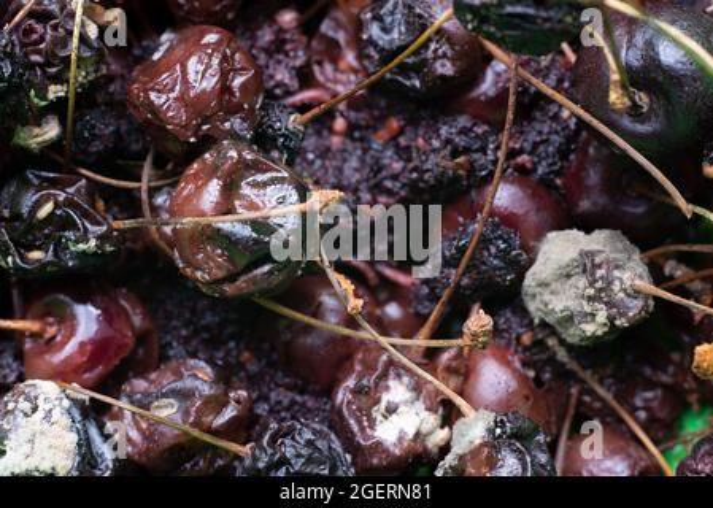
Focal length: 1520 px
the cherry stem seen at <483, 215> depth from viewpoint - 0.198 meters
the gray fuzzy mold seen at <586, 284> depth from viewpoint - 0.198 meters
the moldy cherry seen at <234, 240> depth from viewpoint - 0.188 meters
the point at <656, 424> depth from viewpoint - 0.212 meters
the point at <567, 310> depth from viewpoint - 0.199 meters
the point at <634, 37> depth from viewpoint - 0.186 meters
